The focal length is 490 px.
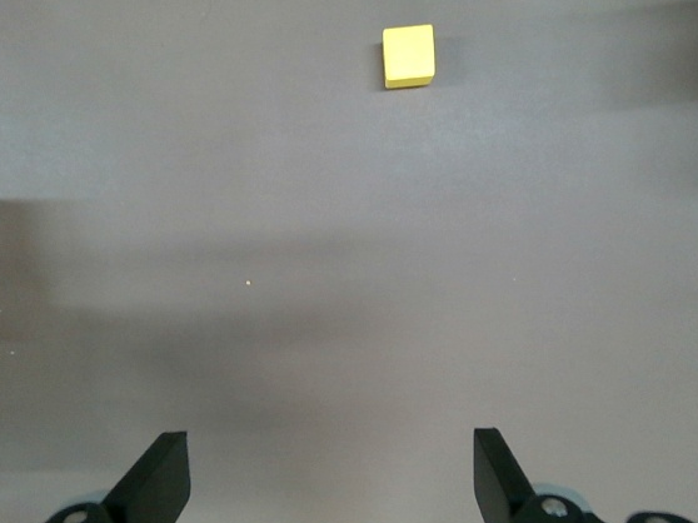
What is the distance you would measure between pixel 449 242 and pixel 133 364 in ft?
1.366

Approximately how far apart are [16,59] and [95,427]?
449 millimetres

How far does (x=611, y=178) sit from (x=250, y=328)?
1.474 feet

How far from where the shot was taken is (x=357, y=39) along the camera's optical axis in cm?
52.1

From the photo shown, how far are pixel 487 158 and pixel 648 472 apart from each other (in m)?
0.440

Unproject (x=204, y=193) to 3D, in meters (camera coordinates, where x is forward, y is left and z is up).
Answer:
(0.563, 0.166, 0.079)

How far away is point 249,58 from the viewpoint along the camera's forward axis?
53.3cm

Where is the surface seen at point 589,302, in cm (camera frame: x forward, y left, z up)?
(55.3, -28.1, -4.7)

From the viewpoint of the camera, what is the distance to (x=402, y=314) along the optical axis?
57.2cm

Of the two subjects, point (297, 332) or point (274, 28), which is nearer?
point (274, 28)

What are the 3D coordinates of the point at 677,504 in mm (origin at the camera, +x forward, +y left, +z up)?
(591, -413, -307)

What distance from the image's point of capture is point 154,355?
60.4 centimetres

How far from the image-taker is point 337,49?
52.5cm

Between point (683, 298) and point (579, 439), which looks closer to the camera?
point (683, 298)

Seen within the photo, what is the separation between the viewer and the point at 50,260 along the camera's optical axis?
0.591 m

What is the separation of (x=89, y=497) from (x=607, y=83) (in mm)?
814

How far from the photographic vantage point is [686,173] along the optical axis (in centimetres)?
52.0

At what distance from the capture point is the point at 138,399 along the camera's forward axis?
61.6 centimetres

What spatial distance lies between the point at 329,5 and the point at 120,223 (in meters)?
0.343

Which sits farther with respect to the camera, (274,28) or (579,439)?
(579,439)

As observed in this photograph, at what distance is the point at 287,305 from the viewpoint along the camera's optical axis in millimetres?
580
